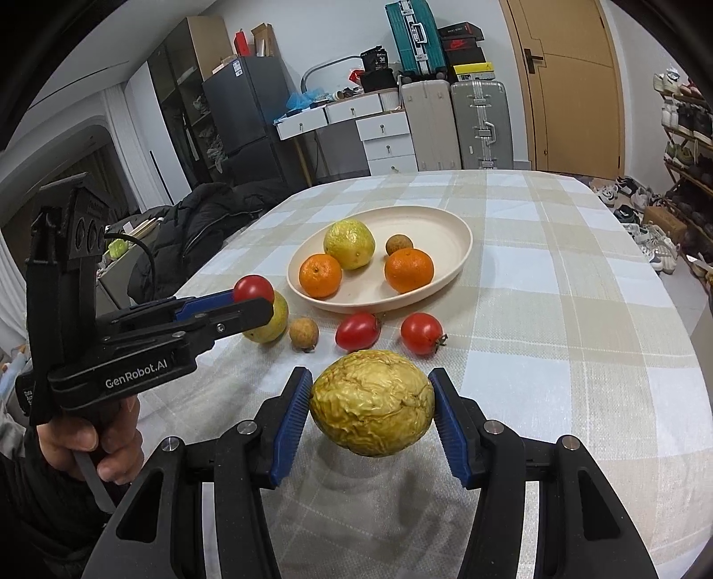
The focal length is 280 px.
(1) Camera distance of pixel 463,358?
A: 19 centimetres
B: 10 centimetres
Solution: A: 19 centimetres
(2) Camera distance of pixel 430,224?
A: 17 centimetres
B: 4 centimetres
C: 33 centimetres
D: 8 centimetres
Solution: C: 33 centimetres
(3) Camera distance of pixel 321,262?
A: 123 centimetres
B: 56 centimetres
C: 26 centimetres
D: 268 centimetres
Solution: C: 26 centimetres
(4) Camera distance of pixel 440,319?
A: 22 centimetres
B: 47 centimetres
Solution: A: 22 centimetres
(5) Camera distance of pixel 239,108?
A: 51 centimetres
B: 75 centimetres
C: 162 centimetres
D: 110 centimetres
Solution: C: 162 centimetres
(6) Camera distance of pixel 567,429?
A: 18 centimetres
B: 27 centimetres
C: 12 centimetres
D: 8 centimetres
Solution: C: 12 centimetres
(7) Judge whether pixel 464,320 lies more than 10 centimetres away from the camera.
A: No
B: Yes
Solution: B: Yes
